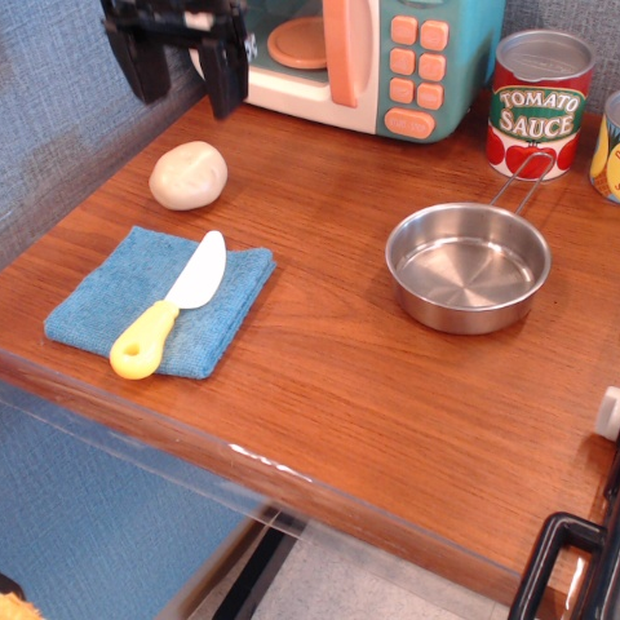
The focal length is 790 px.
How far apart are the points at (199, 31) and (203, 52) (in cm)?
2.0
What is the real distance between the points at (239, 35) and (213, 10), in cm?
1.8
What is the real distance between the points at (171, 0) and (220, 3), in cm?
2.6
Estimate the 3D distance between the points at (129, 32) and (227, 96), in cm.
6.9
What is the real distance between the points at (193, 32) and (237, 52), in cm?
3.1
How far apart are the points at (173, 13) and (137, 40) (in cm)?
4.5
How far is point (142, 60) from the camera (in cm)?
46.8
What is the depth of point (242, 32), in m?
0.426
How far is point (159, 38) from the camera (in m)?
0.450
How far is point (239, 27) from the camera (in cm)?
42.3
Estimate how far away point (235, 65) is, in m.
0.441
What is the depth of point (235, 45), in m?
0.429
